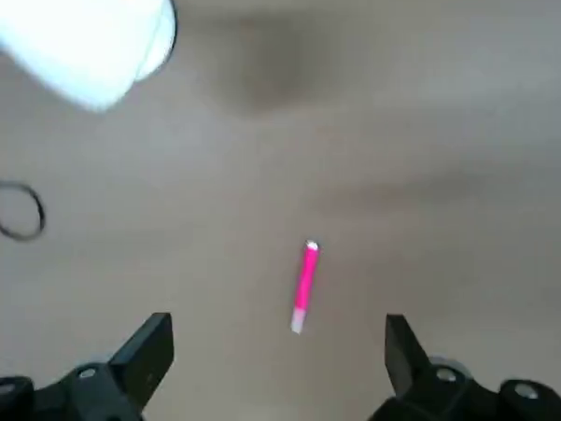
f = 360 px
forward distance from fingertips along the tool axis to the pink pen - 33 cm
